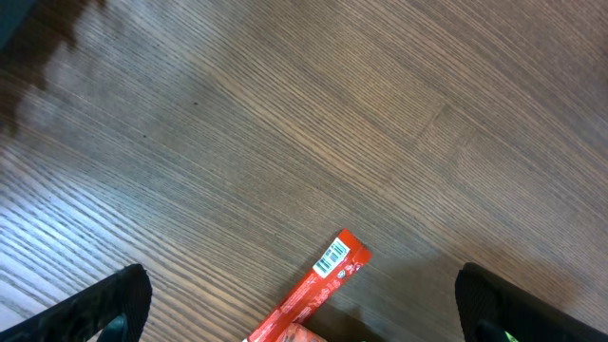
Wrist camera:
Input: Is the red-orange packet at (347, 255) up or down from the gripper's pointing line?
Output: Down.
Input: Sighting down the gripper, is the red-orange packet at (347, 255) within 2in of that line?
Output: Nope.
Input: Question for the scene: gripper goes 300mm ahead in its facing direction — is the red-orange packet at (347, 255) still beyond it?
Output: Nope.
